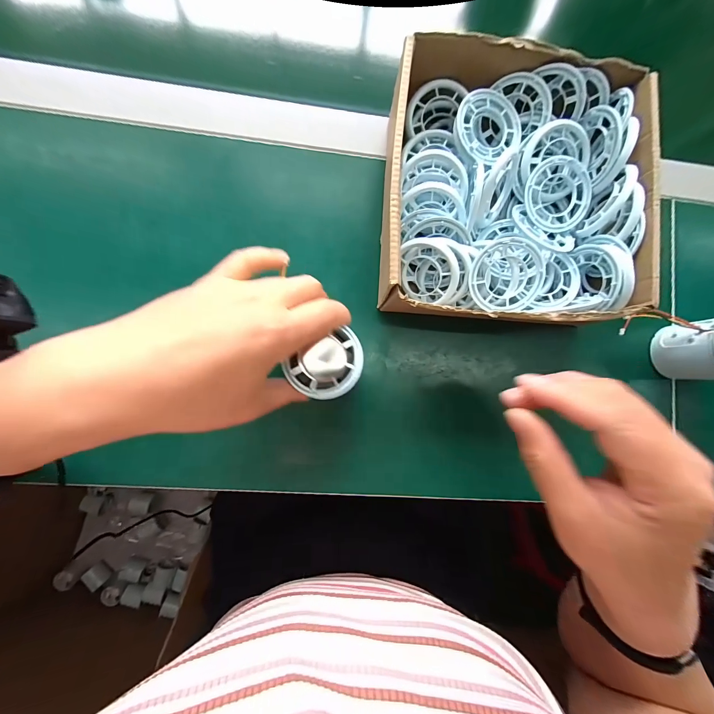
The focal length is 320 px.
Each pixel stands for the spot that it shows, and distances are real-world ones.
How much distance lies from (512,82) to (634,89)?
9.1cm

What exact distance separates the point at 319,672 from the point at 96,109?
2.247 ft

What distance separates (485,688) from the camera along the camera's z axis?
0.177 metres

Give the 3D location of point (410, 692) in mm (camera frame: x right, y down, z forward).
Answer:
(29, 181, 171)

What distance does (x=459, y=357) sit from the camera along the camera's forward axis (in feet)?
0.931

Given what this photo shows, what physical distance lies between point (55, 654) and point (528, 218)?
4.514ft

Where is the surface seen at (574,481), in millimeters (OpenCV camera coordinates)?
(113, 64, 164)

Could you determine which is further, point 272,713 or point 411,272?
point 411,272

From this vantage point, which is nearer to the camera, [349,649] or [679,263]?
[349,649]

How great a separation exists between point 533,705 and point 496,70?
425 mm

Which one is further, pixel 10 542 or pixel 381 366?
pixel 10 542

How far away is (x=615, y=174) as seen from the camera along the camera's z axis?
9.71 inches

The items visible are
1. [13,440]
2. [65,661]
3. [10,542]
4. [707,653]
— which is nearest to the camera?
[13,440]

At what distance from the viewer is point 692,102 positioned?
2.108 ft

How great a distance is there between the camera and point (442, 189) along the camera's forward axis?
0.248m

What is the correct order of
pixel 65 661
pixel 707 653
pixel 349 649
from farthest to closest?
1. pixel 65 661
2. pixel 707 653
3. pixel 349 649

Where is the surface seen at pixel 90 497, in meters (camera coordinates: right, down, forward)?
(-0.720, 0.380, 0.854)

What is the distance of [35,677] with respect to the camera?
77.3cm

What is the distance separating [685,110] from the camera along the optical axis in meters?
0.656

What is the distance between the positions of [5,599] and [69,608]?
0.148 meters

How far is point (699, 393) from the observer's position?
16.78 inches

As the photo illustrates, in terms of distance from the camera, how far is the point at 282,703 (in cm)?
15.4

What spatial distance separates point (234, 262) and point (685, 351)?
371mm
